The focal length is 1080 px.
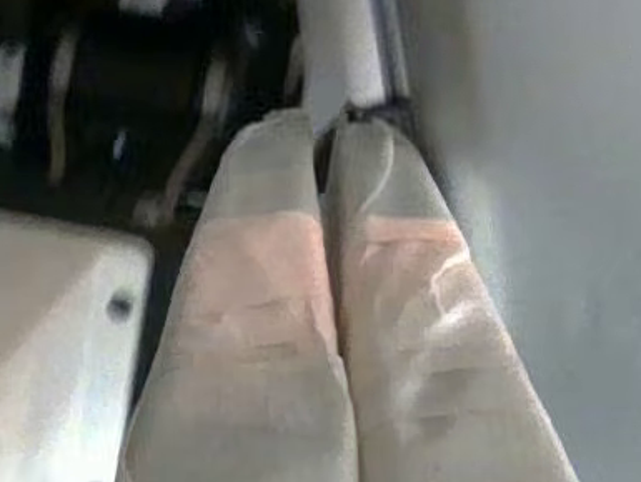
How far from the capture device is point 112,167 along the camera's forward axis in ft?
3.376

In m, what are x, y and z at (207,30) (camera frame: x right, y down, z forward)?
(-0.107, -0.192, 0.968)

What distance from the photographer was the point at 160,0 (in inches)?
37.50

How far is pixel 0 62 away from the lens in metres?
0.995

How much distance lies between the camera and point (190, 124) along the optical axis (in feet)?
3.328

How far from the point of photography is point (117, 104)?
1.011 metres

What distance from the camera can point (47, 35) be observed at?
990mm

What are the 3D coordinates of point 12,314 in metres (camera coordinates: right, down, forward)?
(-0.108, 0.025, 0.363)

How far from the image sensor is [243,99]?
991 millimetres

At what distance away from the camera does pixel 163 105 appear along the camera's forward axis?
1008 millimetres

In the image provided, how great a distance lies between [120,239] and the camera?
1.523ft
